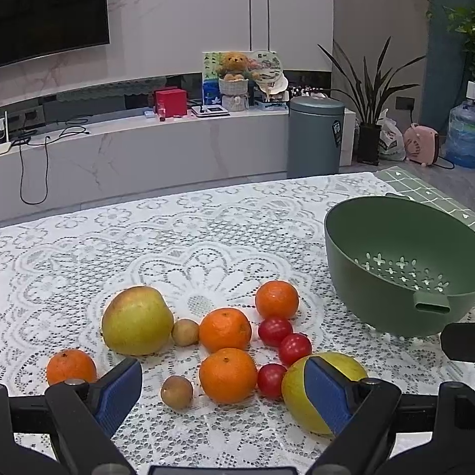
1. After turning the image a quarter turn clockwise, would the orange at x=227, y=374 sit below or above the fruit at x=138, y=321?
below
2. Which of the orange at x=227, y=374 or the fruit at x=138, y=321 does not have the other one to its right, from the camera's view?
the orange
